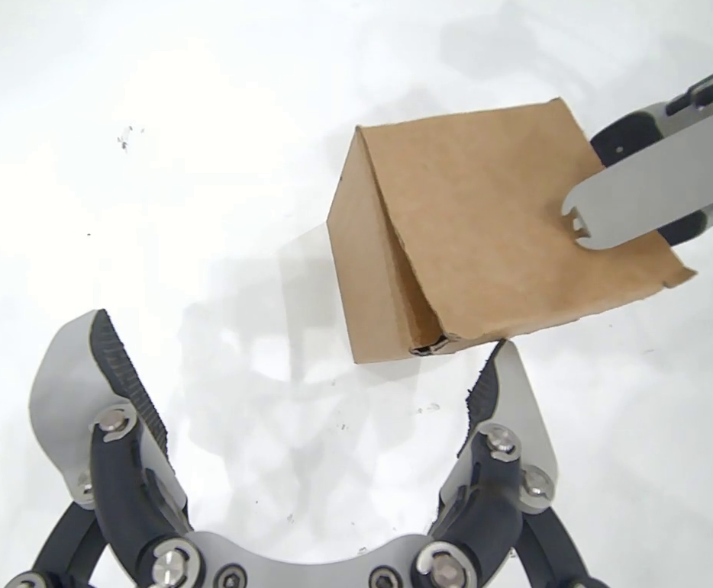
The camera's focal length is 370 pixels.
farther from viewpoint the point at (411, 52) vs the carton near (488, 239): The point at (411, 52)
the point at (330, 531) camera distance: 0.172 metres
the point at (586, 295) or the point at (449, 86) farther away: The point at (449, 86)
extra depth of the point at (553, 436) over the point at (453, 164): 0.075 metres
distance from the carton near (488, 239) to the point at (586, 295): 0.033 metres
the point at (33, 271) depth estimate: 0.163 metres
